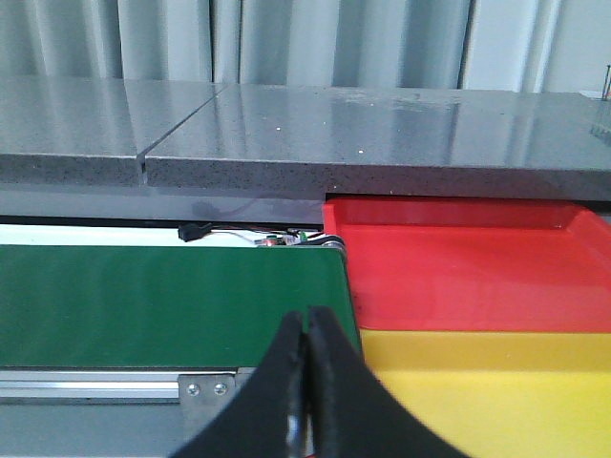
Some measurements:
how far to strafe and how far to raise or lower to aim at the smooth yellow tray at (516, 395)
Answer in millimeters. Format: JSON Count right and down as positive. -> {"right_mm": 155, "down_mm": 177}
What's the distance between the gripper's fingertips and the shallow red plastic tray at (437, 264) (millimeters)? Format: JSON -> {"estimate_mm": 431}
Range to the smooth yellow tray at (516, 395) (millimeters)? Format: JSON -> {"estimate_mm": 353}
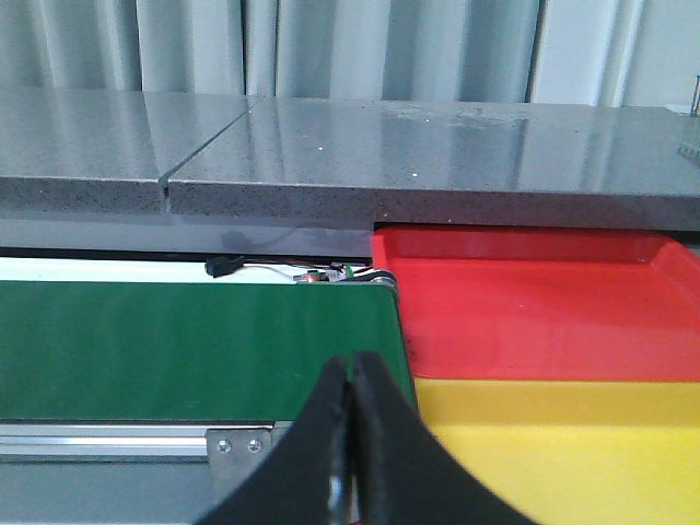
how far to strafe and how far to raise or lower to aim at the smooth yellow tray at (576, 453)
Answer in millimeters. Format: JSON Positive means right and down. -> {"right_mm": 145, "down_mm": 177}
What's the distance between the gripper's fingertips and the shallow red plastic tray at (501, 303) (millimeters)? Format: JSON -> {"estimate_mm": 432}
Range to the smooth yellow tray at (576, 453) (millimeters)? Format: JSON -> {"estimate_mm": 353}
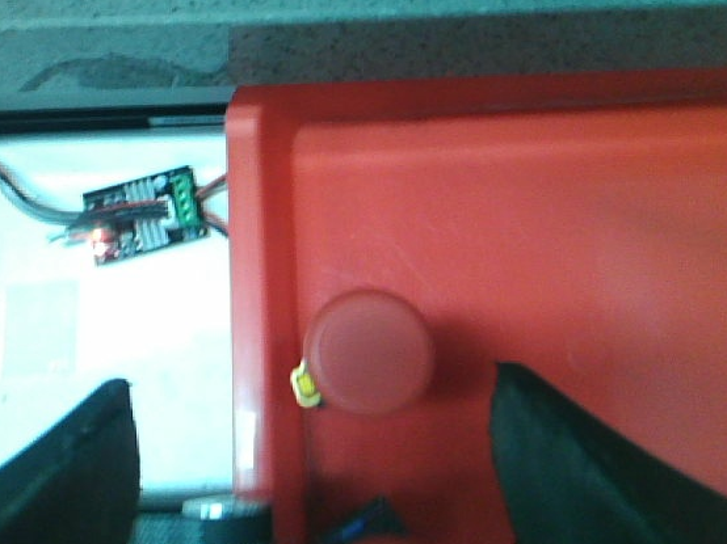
What's the distance between the gripper's fingertips and the red tray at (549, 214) (millimeters)? Format: JSON -> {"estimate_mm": 186}
Range to the small circuit board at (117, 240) (millimeters)? Format: JSON -> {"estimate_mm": 277}
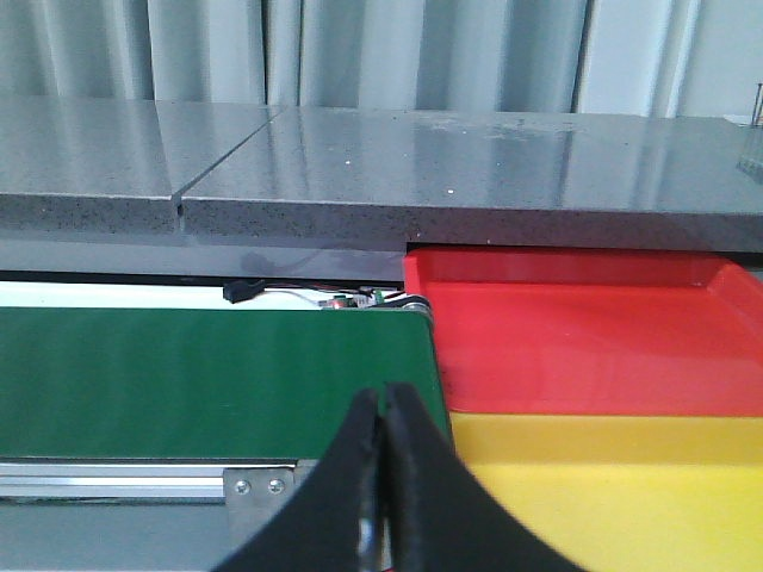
What's the distance between the gripper's fingertips and the smooth yellow tray at (626, 493) (millimeters)? Format: JSON -> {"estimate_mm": 296}
Range to the shallow red plastic tray at (602, 333) (millimeters)? Format: JSON -> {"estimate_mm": 520}
